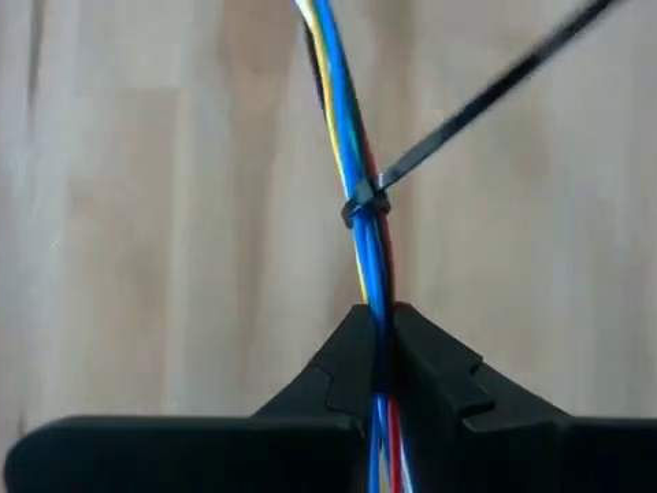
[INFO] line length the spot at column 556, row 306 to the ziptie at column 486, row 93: 7.6 centimeters
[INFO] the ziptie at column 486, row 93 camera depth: 15.1 centimeters
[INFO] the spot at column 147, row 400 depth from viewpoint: 16.1 centimeters
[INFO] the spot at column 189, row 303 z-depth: 16.1 centimeters
